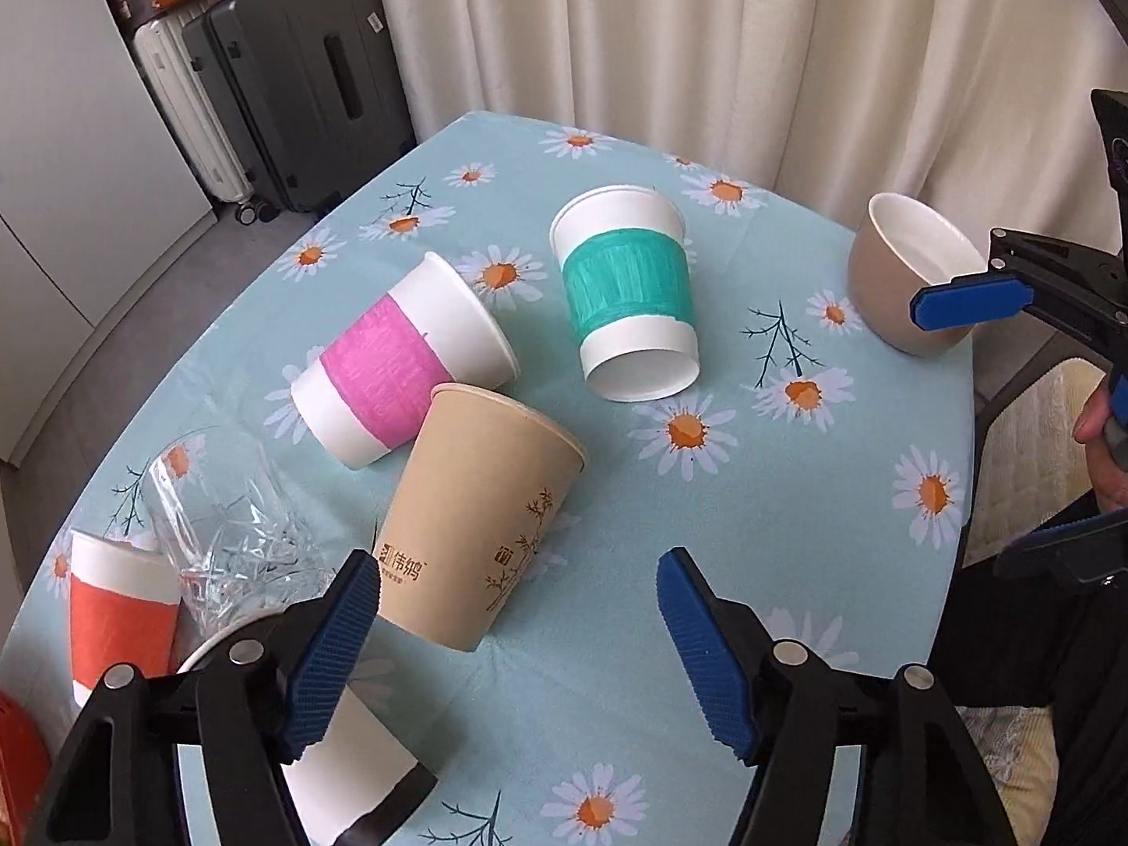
Operator: Measured horizontally, which side edge of the photo is a shorter distance from the beige bowl near 910,276: right or left?
Robot: Right
Operator: To increase the gap between the pink-sleeved cup near 401,374 and the teal-sleeved cup near 629,301 by moving only the pink-sleeved cup near 401,374, do I sweep it right or left in the image?
Robot: Left
Operator: If a scanner read this picture from top to bottom, which of the teal-sleeved cup near 629,301 or the kraft paper cup near 483,518 would get scanned first?
Robot: The teal-sleeved cup
Operator: If a strip of tape covers one side edge of the picture far enough to hide the teal-sleeved cup near 629,301 but not the pink-sleeved cup near 401,374, which edge is it on: left or right?
Robot: Right
